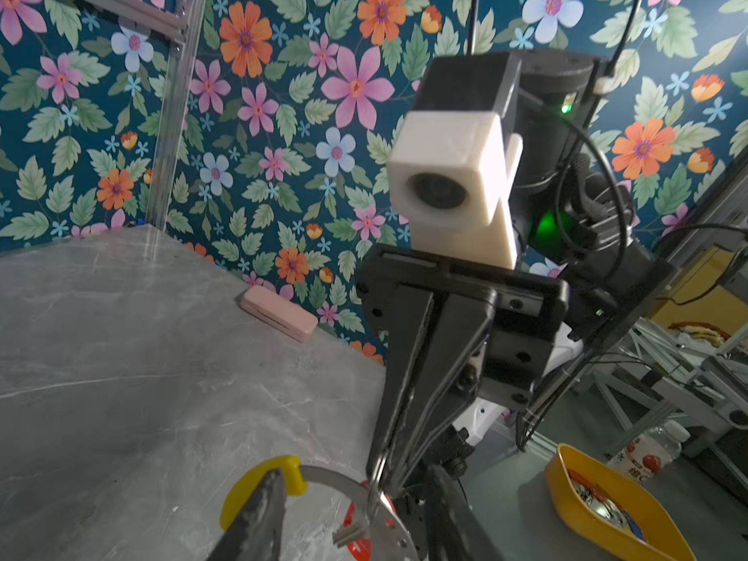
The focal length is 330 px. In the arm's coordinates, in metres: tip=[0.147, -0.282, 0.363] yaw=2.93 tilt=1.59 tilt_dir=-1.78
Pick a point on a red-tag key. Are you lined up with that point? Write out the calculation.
Red-tag key: pixel (357, 549)
Going straight down, the gripper lands: below the image
Gap right in the image: about -0.006 m
Gap up in the image: about -0.024 m, ignoring height (the point only appears above the landing spot because of the viewpoint)
Image right, in the arm's axes = (cos(yaw), sin(yaw)) = (cos(2.93), sin(2.93)) = (-0.978, 0.210)
Image up, in the arm's axes = (-sin(yaw), cos(yaw)) = (-0.210, -0.978)
Move = gap right * image right + gap up * image up = -0.006 * (-0.978, 0.210) + (-0.024) * (-0.210, -0.978) = (0.011, 0.022) m
Goal = tip + move = (0.147, -0.282) + (0.011, 0.022) = (0.158, -0.260) m
Length of the move = sqrt(0.011^2 + 0.022^2) = 0.025 m
Lined up (within 0.02 m)? 0.025 >= 0.02, so no
